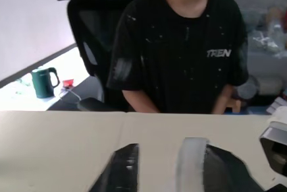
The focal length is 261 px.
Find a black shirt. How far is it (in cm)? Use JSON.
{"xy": [179, 39], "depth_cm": 83.9}
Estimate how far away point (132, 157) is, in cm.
8.6
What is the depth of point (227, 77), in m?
0.915
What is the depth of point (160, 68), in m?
0.868
